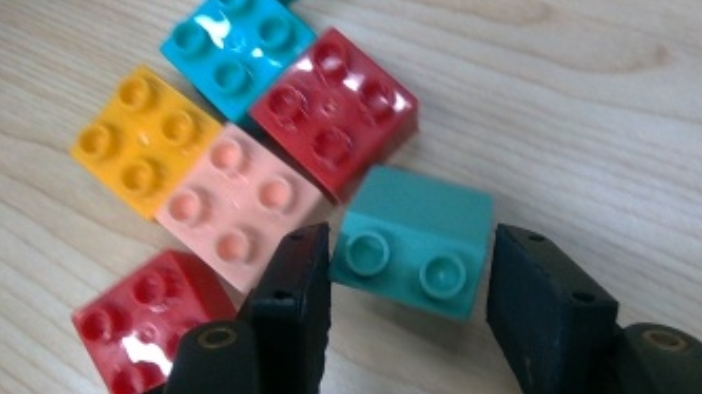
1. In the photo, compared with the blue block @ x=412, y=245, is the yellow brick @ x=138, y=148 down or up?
Up
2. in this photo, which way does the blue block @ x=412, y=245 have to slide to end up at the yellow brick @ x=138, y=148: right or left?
Left
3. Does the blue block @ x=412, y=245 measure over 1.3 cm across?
Yes
